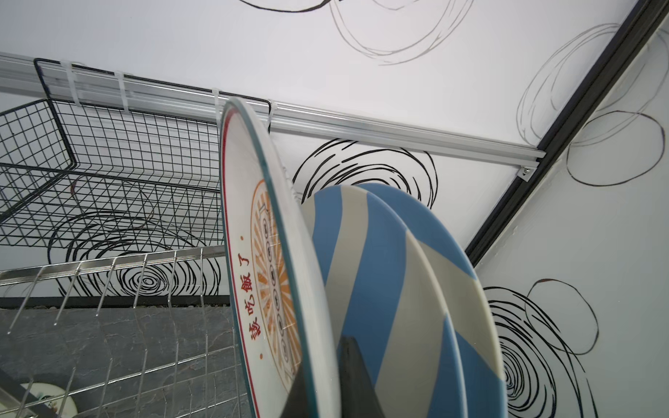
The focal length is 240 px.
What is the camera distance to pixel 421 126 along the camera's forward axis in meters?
0.43

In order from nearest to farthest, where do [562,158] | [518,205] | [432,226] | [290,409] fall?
[290,409] < [432,226] < [562,158] < [518,205]

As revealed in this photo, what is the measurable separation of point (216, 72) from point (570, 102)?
1.942 feet

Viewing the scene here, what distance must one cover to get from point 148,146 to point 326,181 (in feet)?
0.93

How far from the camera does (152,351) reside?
1.458ft

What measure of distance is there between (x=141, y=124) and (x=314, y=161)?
256mm

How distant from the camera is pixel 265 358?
0.17m

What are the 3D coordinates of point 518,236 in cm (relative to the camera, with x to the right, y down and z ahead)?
(40.5, 5.7, 54.4)

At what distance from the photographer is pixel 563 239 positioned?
1.520 ft

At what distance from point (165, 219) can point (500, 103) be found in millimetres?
641

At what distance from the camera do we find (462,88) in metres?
0.40

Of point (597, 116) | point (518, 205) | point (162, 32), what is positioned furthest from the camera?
point (518, 205)

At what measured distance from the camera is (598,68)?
411 millimetres

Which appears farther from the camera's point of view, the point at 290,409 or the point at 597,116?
the point at 597,116

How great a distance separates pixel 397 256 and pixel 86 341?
61.3cm

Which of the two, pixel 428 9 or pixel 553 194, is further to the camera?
pixel 553 194

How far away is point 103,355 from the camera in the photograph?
424mm

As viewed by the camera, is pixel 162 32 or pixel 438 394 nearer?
pixel 438 394

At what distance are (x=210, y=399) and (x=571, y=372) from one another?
63.3cm

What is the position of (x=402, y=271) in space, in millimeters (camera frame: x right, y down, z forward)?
(33, 29, 120)

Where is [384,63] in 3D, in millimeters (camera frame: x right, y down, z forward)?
(73, -201, 362)

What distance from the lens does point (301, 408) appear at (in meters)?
0.06

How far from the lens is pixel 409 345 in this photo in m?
0.11
